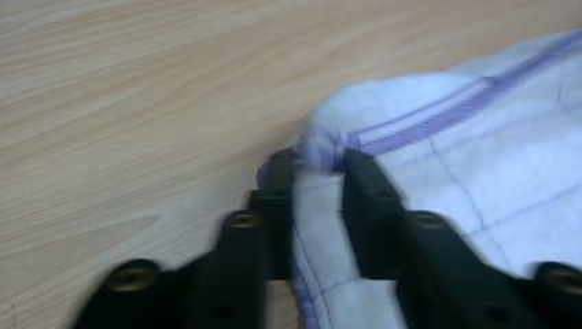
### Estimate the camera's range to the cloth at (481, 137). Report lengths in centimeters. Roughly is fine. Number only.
17

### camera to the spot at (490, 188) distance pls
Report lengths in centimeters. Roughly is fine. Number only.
15

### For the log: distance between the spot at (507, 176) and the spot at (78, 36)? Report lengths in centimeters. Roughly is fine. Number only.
27

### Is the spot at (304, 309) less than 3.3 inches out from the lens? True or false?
false

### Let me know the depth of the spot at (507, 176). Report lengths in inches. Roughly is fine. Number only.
6

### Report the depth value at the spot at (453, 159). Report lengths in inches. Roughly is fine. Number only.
6

